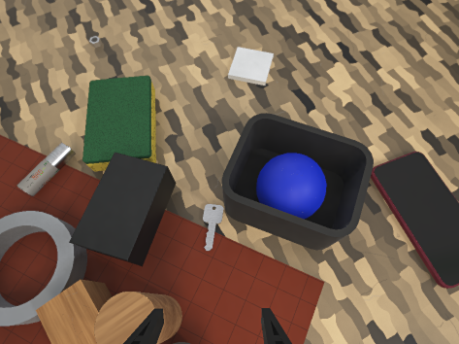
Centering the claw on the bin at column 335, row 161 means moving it 0.118 metres right and 0.055 metres up.
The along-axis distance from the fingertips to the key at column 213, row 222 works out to 0.167 metres.
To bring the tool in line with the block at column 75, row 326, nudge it left.
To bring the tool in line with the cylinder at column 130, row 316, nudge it left.
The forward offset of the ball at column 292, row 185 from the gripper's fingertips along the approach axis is 0.123 metres.
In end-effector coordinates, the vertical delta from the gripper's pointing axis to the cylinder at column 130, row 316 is 0.036 metres down.
